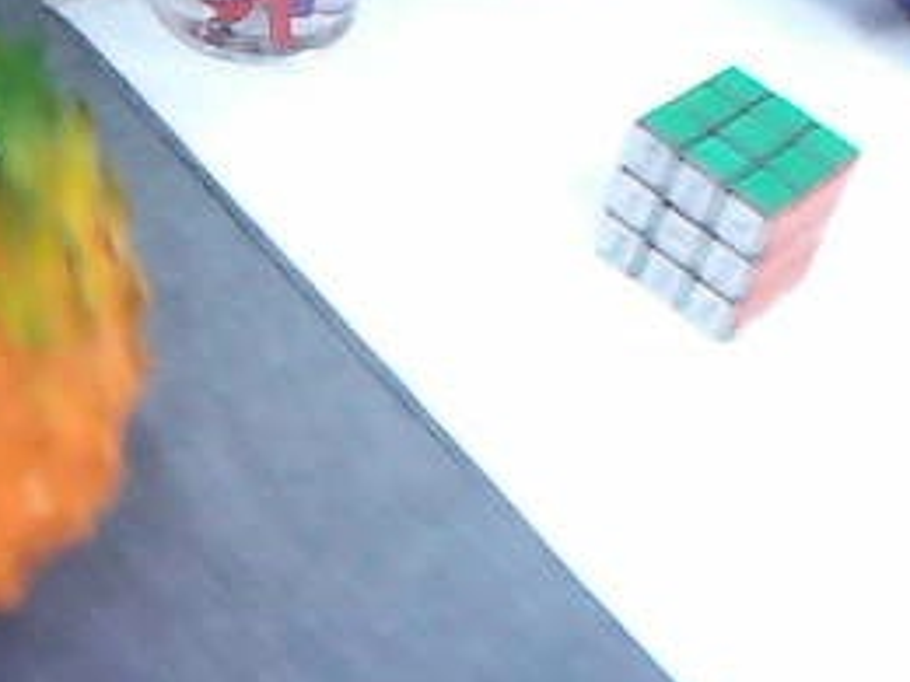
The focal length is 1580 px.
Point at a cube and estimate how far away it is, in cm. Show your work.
Position in the image: (729, 183)
Opposite edges: (654, 291), (785, 101)
Size in the image = √((785 - 654)² + (291 - 101)²) = 231 px
Physical size ≈ 7.6 cm
Distance from the camera = focal length · physical size / size in the image = 1580 · 7.6 / 231 = 52.0 cm
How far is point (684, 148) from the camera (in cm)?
49.7
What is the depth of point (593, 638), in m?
0.39
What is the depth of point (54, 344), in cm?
32.4
